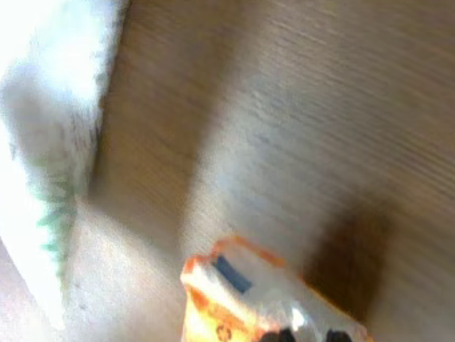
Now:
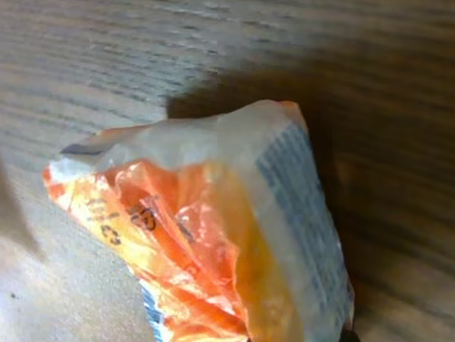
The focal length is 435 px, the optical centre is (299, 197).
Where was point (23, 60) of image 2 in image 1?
[347, 132]
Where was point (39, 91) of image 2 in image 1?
[345, 164]
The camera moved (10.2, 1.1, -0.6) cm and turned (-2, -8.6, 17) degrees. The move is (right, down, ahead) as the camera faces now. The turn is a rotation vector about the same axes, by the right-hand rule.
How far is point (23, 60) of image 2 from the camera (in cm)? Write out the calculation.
In image 1: (347, 132)
Lens distortion: small
With the camera's turn undone = (347, 132) rotated by (2, 8.6, -17) degrees = (390, 93)
Parallax in x = 390 - 23 = 367 px
Pixels from centre = 390 - 299 = 91 px
Depth = (focal length · move right - pixels from centre · move ahead) / parallax = (435 · 10.2 - 91 · (-0.6)) / 367 = (4437 - (-54.6)) / 367 = 4491.6 / 367 = 12.2 cm
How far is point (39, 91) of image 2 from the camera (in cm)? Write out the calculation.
In image 1: (345, 164)
Lens distortion: small
With the camera's turn undone = (345, 164) rotated by (2, 8.6, -17) degrees = (397, 126)
Parallax in x = 397 - 39 = 358 px
Pixels from centre = 397 - 299 = 98 px
Depth = (focal length · move right - pixels from centre · move ahead) / parallax = (435 · 10.2 - 98 · (-0.6)) / 358 = (4437 - (-58.8)) / 358 = 4495.8 / 358 = 12.6 cm
